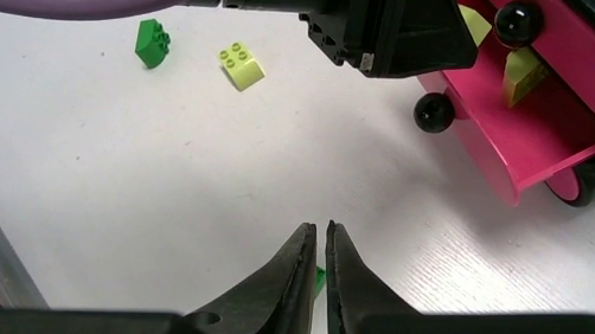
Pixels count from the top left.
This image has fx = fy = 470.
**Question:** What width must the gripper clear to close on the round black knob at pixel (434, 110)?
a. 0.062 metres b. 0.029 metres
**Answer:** b. 0.029 metres

